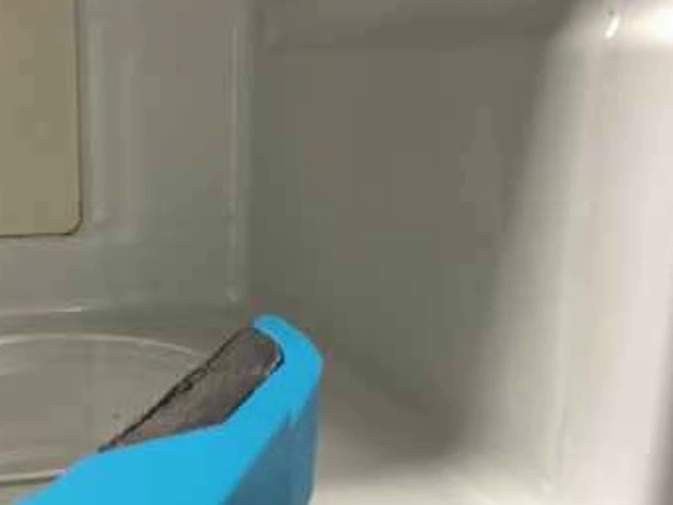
From the camera, how far is the point at (395, 407)? A rough figure will do.
Around 30 cm.
Which is at less depth: the point at (58, 162) or the point at (421, 129)?
The point at (421, 129).
How far back from the lens is the point at (587, 30)? A rough figure will do.
Around 22 cm.
From the camera, how far is the point at (460, 340)? A rough figure will do.
Around 27 cm.
Is the point at (127, 279) less than 60 cm away from where the picture was taken? (Y/N)
Y.
What's the range from the camera to the point at (391, 340)? A rough figure will do.
Around 31 cm.
Distance of the point at (58, 162) relative to the point at (391, 340)? A rough figure will do.
Around 17 cm.
